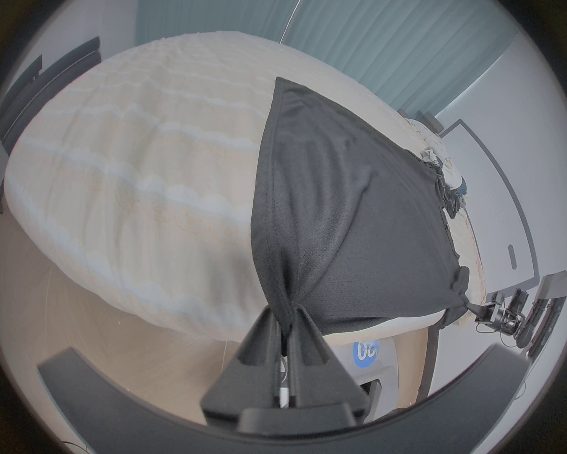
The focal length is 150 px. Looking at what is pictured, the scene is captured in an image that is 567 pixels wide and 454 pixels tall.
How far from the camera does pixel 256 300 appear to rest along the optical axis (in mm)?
102

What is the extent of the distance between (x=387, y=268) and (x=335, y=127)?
207 mm

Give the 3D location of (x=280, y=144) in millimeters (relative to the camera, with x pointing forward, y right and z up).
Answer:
(150, -3, 87)

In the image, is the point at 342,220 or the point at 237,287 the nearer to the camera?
the point at 237,287

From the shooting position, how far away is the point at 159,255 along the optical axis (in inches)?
3.44

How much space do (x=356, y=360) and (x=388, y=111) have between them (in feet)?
3.933

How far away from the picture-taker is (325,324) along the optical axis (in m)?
0.108

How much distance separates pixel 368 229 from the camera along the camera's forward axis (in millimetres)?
148

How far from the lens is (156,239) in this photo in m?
0.089

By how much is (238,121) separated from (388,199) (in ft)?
0.711

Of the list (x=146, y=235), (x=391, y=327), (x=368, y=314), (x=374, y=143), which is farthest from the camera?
(x=374, y=143)

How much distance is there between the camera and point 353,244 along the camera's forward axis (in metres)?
0.135

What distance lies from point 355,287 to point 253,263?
0.089 m

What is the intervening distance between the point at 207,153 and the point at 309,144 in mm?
112

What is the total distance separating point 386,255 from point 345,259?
0.059 metres

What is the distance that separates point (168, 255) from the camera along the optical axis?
0.090 metres

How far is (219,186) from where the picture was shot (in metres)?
0.122

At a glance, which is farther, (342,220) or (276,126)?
(276,126)

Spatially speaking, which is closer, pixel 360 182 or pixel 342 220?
pixel 342 220

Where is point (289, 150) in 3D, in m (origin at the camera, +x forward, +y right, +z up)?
(0.149, 0.007, 0.079)

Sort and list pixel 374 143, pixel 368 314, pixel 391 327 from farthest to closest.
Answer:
1. pixel 374 143
2. pixel 391 327
3. pixel 368 314

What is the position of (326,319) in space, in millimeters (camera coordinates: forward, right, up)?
(107, 34, -72)

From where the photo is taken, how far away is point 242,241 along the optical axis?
0.371 ft
